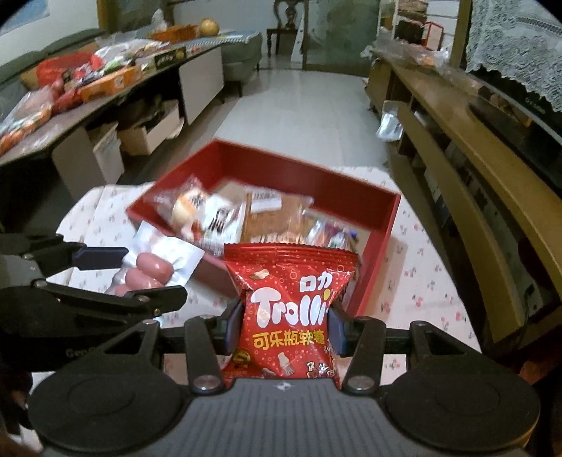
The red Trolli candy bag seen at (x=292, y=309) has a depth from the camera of 0.130 meters.
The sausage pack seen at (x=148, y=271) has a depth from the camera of 0.178 meters.
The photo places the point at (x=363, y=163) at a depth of 0.960 meters.
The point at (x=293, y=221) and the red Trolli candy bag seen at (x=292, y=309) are 0.154 meters apart.
